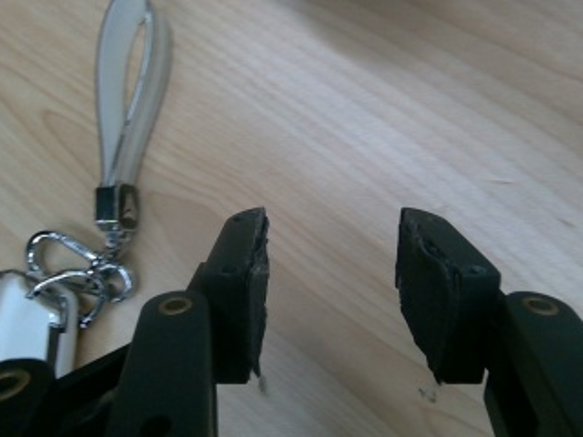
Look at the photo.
what is distance of the key fob at [10, 319] to the camera
Answer in millimeters. Return JSON.
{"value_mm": 140}
What's the distance from my viewpoint to point [310, 346] (millimeters)? Return JSON.
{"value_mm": 141}
the camera and point [416, 166] less than 60 mm apart? Return JSON.
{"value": false}
Measure how far point [327, 401] and the key fob at [10, 319] are from each other. Answer in millimeters. Return JSON.
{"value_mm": 115}
